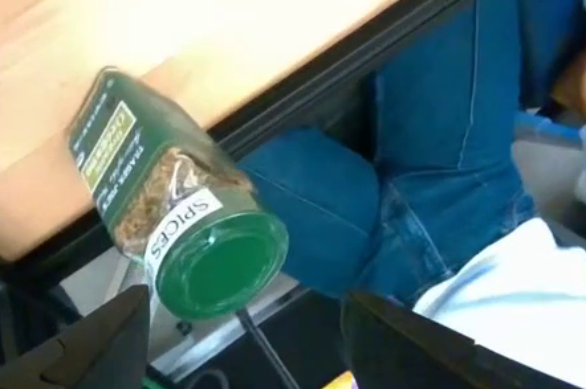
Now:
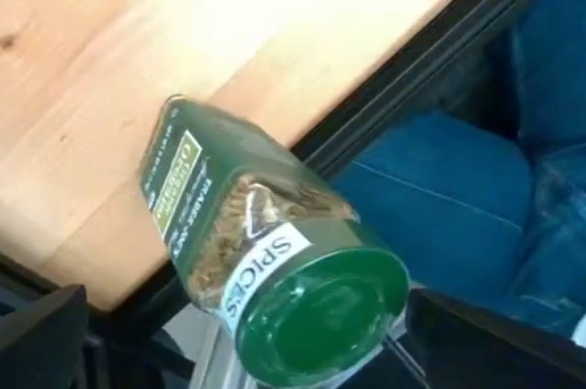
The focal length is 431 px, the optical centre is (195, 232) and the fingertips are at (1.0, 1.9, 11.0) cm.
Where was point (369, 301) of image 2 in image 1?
[259, 254]
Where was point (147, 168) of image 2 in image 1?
[78, 129]
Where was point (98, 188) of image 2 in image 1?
[25, 140]
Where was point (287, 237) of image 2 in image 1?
[205, 199]
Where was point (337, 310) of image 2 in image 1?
[236, 258]
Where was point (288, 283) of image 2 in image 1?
[203, 233]
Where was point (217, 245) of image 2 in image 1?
[145, 202]
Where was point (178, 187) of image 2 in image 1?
[110, 150]
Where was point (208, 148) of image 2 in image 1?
[142, 120]
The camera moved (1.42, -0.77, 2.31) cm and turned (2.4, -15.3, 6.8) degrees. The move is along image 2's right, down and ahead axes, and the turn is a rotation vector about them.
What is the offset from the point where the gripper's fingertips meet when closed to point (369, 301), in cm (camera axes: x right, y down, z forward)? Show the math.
In image 1: (259, 254)
Lens distortion: small
Corrected for the turn = (259, 254) rotated by (-2.4, 15.3, -6.8) degrees = (388, 259)
Parallax in y = 259 - 301 = -42 px
Pixels from centre = 259 - 232 = 27 px
Depth = (focal length * move down - pixels from centre * move ahead) / parallax = (431 * (-0.77) - 27 * 2.31) / (-42) = (-331.87 - 62.37) / (-42) = -394.24 / (-42) = 9.4 cm
Right of the camera = (x - centre x) * depth / focal length = (369 - 195) * 9.4 / 431 = 3.8 cm
Down from the camera = (y - centre y) * depth / focal length = (301 - 232) * 9.4 / 431 = 1.5 cm
Offset = (right, down, depth) - fingertips = (3.8, 1.5, 9.4) - (1.0, 1.9, 11.0) = (2.8, -0.4, -1.6) cm
Would the fingertips close on that exact spot? maybe
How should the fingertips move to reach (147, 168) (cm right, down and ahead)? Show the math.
In image 1: (78, 129)
Lens distortion: small
Corrected for the turn = (78, 129) rotated by (-2.4, 15.3, -6.8) degrees = (186, 159)
Parallax in x = 186 - 147 = 39 px
Pixels from centre = 186 - 195 = -9 px
Depth = (focal length * move right - pixels from centre * move ahead) / parallax = (431 * 1.42 - (-9) * 2.31) / 39 = (612.02 - (-20.79)) / 39 = 632.81 / 39 = 16.2 cm
Right of the camera = (x - centre x) * depth / focal length = (147 - 195) * 16.2 / 431 = -1.8 cm
Down from the camera = (y - centre y) * depth / focal length = (168 - 232) * 16.2 / 431 = -2.4 cm
Offset = (right, down, depth) - fingertips = (-1.8, -2.4, 16.2) - (1.0, 1.9, 11.0) = (-2.8, -4.3, 5.2) cm
Would the fingertips close on that exact spot? no
